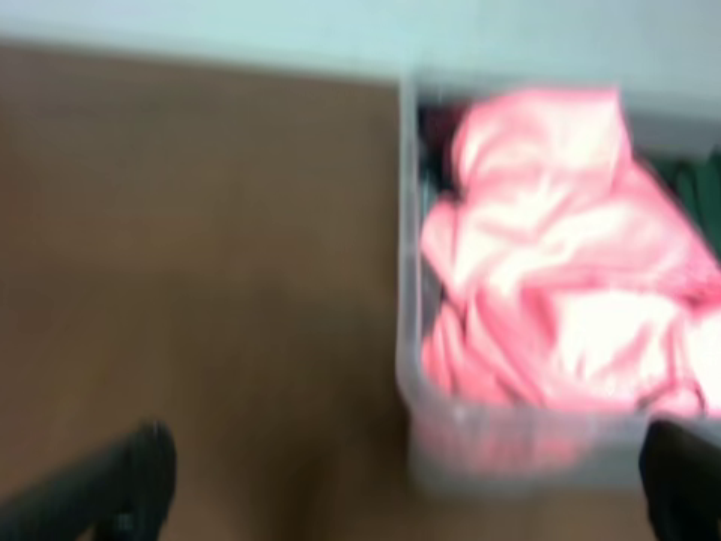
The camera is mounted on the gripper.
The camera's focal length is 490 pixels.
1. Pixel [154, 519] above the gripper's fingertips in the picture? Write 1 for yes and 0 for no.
0
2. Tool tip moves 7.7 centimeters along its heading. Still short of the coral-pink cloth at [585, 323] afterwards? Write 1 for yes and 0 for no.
1
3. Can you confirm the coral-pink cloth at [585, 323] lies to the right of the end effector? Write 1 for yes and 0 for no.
1
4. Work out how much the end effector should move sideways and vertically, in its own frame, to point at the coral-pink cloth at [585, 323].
right 8.0 centimeters, then down 3.8 centimeters
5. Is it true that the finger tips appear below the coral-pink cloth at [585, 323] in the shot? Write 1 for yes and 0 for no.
1
